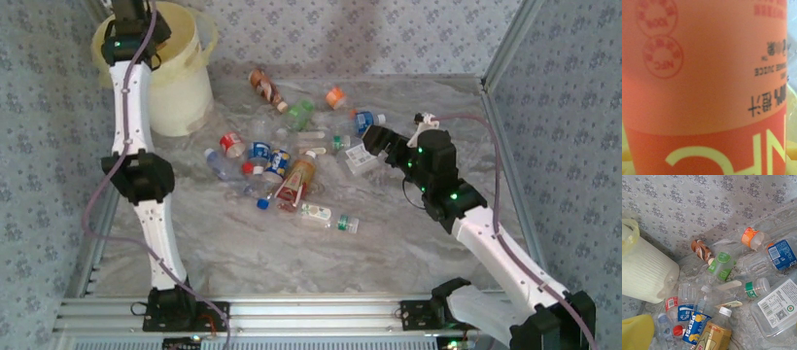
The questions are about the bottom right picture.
How far must you still advance to be level with the Pepsi bottle at (691, 325)? Use a full sentence.
For the fingertips to be even with the Pepsi bottle at (691, 325), the arm must advance 20.9 cm.
How should I move, left or right, to get my gripper in line with the QR-code label at (787, 304)? Use a full sentence.
In this image, the QR-code label at (787, 304) sits on the gripper's right.
In this wrist-cam shot, is the Pepsi bottle at (691, 325) on the left or the right side of the fingers? Use a full sentence.
Relative to my fingers, the Pepsi bottle at (691, 325) is on my left.
From the tips of the fingers, how far forward along the approach axis is the QR-code label at (787, 304)? Use a full sentence.
The forward distance from the fingertips along the gripper's axis to the QR-code label at (787, 304) is 14.4 cm.
